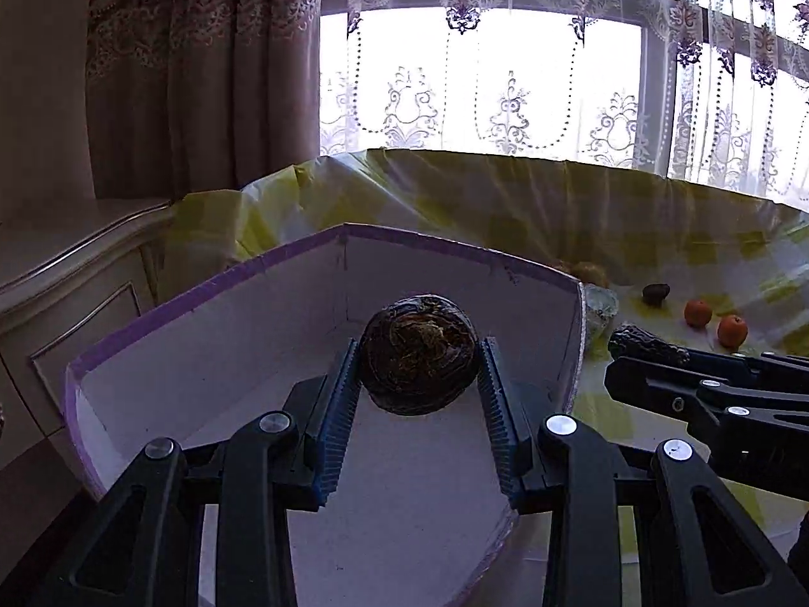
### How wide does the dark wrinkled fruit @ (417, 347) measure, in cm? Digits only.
3.5

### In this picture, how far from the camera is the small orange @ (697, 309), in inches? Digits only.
16.8

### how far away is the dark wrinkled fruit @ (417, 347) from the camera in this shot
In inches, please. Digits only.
4.3

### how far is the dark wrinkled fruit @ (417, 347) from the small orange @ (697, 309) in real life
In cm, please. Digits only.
48.8

